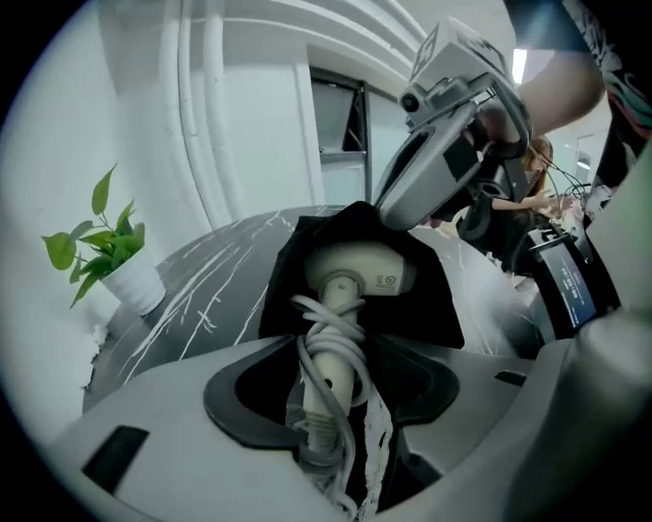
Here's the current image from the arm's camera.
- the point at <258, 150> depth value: 69.7 cm.
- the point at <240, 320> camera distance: 16.6 cm.
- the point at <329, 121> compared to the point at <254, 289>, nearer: The point at <254, 289>.
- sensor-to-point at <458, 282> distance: 17.8 cm.
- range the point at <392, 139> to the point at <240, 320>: 246.4 cm.
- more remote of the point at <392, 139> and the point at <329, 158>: The point at <392, 139>.
